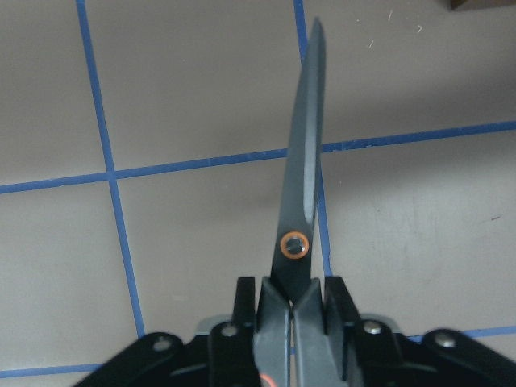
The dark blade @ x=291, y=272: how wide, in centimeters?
1.2 cm
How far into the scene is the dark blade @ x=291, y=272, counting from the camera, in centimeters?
The camera is 13.7 cm from the dark blade @ x=291, y=272.
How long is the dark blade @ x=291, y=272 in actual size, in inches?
It measures roughly 3.9 in.
